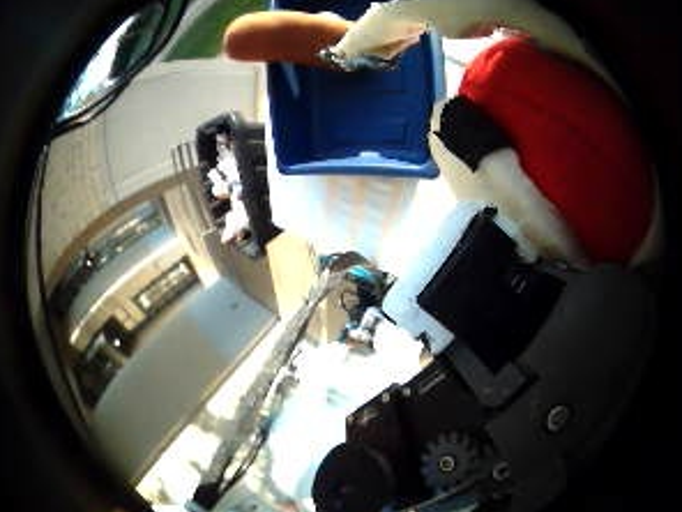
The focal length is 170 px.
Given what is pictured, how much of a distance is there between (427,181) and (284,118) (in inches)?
9.89

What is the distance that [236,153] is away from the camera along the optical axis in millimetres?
418

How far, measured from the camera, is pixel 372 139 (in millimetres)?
251

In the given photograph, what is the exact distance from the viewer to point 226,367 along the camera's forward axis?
7.778ft

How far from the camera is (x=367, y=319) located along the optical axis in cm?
62.4

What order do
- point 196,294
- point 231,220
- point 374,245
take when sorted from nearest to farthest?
point 374,245 < point 231,220 < point 196,294

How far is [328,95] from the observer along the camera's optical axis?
0.767 ft

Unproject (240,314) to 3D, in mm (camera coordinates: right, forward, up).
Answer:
(-2045, 3191, -1208)

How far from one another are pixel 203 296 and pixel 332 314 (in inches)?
130.27

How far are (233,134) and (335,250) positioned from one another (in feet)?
1.439

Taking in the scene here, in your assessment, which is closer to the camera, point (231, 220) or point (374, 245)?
point (374, 245)

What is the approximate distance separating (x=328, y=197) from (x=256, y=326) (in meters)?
3.480

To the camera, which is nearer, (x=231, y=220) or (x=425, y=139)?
(x=425, y=139)

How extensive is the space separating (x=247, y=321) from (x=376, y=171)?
3.746 meters

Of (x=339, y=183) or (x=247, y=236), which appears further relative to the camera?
(x=247, y=236)

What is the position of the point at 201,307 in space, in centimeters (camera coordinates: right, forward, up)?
(-308.5, 315.6, -116.6)

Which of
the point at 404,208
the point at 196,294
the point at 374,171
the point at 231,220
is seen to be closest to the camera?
the point at 374,171

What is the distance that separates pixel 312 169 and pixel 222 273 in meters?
4.574

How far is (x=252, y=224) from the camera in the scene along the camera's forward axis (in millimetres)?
562

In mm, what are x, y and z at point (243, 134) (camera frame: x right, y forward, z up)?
(-283, 393, 344)

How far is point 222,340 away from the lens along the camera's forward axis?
8.931 ft

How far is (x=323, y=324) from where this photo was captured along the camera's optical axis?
8.082 ft

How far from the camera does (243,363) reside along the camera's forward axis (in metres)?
2.519
